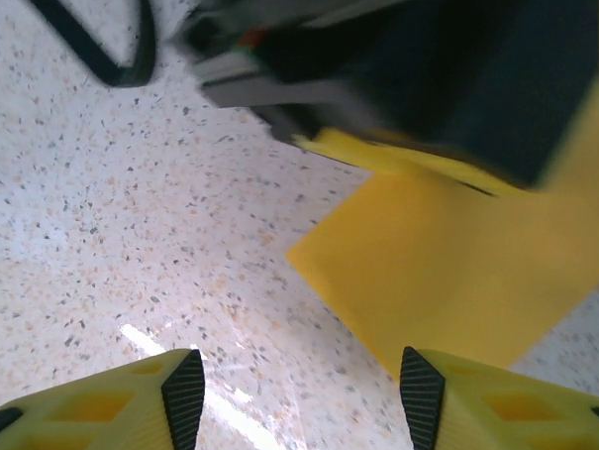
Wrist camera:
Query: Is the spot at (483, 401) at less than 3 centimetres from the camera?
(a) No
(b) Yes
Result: a
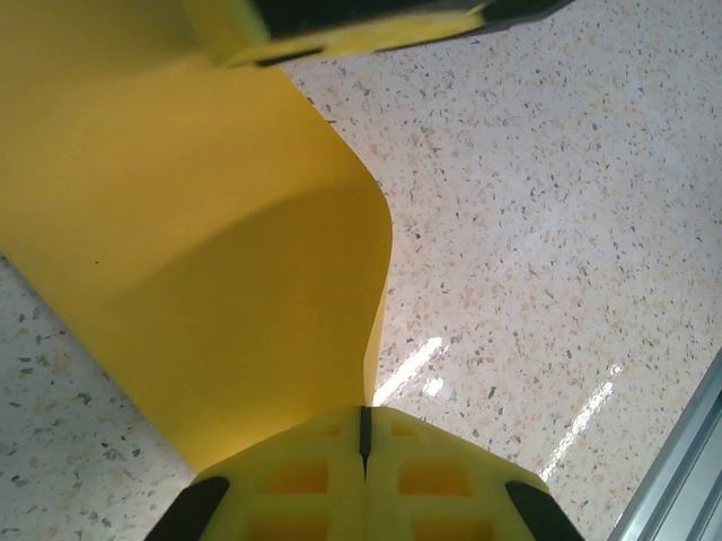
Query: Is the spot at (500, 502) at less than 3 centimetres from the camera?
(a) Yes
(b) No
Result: b
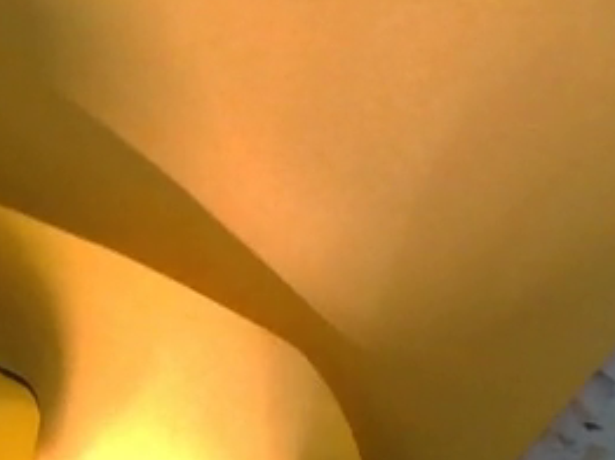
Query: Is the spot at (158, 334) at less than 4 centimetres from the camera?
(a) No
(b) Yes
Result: a
